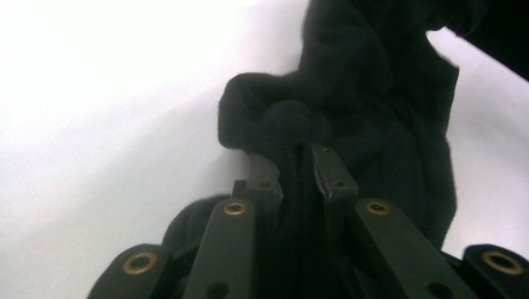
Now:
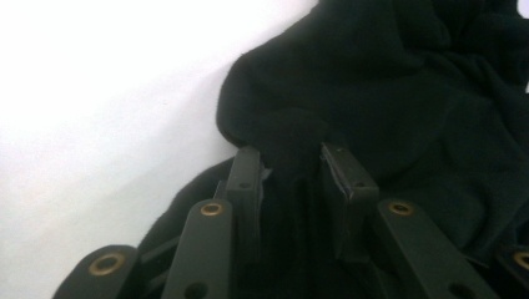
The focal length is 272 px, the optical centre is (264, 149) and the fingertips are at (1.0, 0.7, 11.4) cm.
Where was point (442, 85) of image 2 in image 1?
[376, 124]
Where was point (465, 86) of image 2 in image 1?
[395, 125]
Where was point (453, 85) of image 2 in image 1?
[386, 123]
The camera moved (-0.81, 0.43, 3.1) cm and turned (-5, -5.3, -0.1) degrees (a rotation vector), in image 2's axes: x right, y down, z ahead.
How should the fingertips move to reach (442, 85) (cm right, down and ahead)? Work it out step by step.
Match in image 1: (376, 124)
Lens distortion: small
Without the rotation = (376, 124) rotated by (5, 5.3, 0.1) degrees = (408, 98)
Parallax in x = 408 - 442 = -34 px
Pixels from centre = 408 - 264 = 144 px
Depth = (focal length × move right - pixels from centre × move ahead) / parallax = (272 × (-0.81) - 144 × 3.1) / (-34) = (-220.32 - 446.4) / (-34) = -666.72 / (-34) = 19.6 cm
Right of the camera = (x - centre x) × depth / focal length = (442 - 264) × 19.6 / 272 = 12.8 cm
Down from the camera = (y - centre y) × depth / focal length = (85 - 149) × 19.6 / 272 = -4.6 cm
From the fingertips = (right, down, depth) - fingertips = (12.8, -4.6, 19.6) - (1.0, 0.7, 11.4) = (11.8, -5.3, 8.2) cm
Between the fingers? no
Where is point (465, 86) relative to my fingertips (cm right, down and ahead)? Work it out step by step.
Match in image 1: (395, 125)
Lens distortion: small
Without the rotation = (395, 125) rotated by (5, 5.3, 0.1) degrees = (429, 99)
Parallax in x = 429 - 465 = -36 px
Pixels from centre = 429 - 264 = 165 px
Depth = (focal length × move right - pixels from centre × move ahead) / parallax = (272 × (-0.81) - 165 × 3.1) / (-36) = (-220.32 - 511.5) / (-36) = -731.82 / (-36) = 20.3 cm
Right of the camera ≈ 15.2 cm
Down from the camera ≈ -4.8 cm
From the fingertips = (right, down, depth) - fingertips = (15.2, -4.8, 20.3) - (1.0, 0.7, 11.4) = (14.2, -5.5, 8.9) cm
Between the fingers? no
